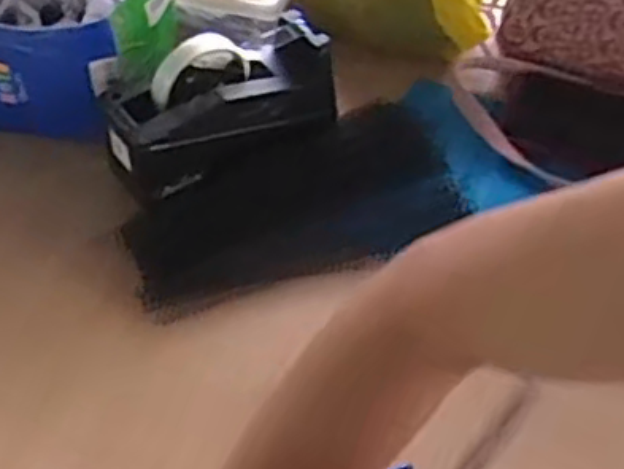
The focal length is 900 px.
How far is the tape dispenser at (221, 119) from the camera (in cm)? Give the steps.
Endpoints: (107, 146), (331, 48)
Actual span ≈ 21.4 cm
Span in the image = √((331 − 107)² + (146 − 48)²) = 244 px
Distance from the camera = focal length × actual span ÷ span in the image = 900 × 21.4 ÷ 244 = 78.9 cm
